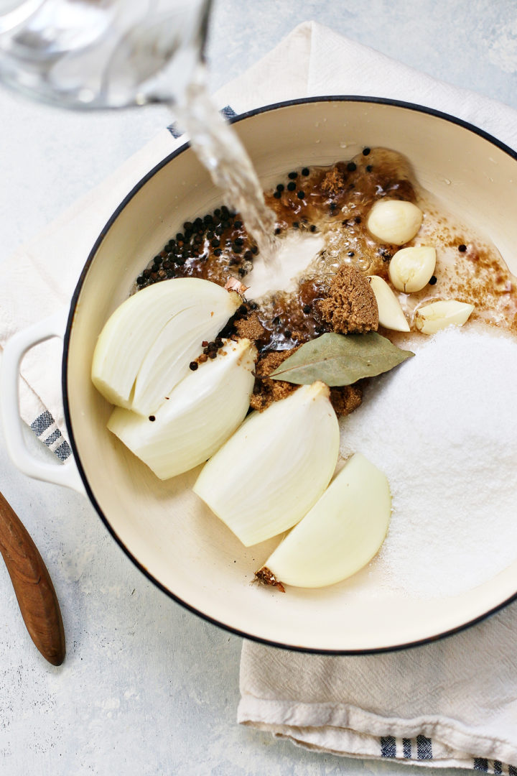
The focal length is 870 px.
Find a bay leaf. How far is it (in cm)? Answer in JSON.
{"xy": [341, 359], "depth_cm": 45.5}
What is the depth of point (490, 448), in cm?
44.3
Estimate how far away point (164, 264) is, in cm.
48.6
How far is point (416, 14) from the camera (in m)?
0.524
